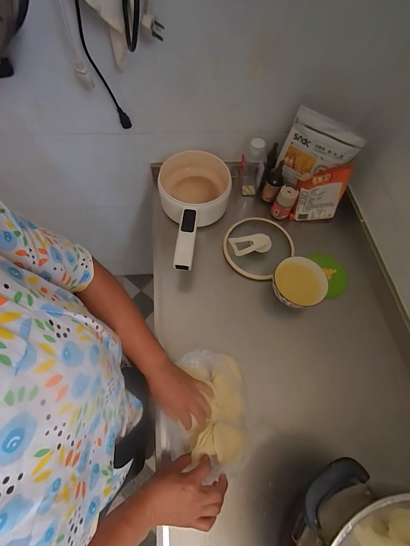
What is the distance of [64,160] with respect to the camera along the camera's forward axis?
2.461 feet

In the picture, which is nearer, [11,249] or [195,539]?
[11,249]

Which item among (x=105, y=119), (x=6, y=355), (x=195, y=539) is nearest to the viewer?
(x=6, y=355)

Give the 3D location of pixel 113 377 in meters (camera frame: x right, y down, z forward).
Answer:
(-0.107, 0.122, 0.288)

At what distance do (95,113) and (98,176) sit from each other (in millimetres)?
216

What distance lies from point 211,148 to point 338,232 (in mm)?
451

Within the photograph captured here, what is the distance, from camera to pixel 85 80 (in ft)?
1.759

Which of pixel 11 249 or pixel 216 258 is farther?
pixel 216 258

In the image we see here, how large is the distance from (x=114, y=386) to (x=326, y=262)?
0.588 metres

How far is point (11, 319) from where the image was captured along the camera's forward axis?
0.190 meters

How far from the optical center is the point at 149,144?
0.698 meters

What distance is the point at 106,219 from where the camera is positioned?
0.959 metres

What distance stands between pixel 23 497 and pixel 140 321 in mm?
257

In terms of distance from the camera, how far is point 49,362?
0.207 meters

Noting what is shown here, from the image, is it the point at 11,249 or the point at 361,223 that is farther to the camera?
the point at 361,223

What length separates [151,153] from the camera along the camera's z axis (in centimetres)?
72.8

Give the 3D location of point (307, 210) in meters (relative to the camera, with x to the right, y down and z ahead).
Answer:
(0.296, -0.180, 0.710)

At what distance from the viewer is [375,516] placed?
37.4 centimetres

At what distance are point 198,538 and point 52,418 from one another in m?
0.454

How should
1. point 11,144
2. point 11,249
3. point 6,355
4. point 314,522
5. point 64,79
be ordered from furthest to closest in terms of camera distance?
1. point 11,144
2. point 64,79
3. point 314,522
4. point 11,249
5. point 6,355

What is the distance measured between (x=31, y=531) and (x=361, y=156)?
97.6cm

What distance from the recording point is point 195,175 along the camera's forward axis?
2.497ft

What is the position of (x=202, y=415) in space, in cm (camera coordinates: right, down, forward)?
(-0.6, 28.1, 48.6)
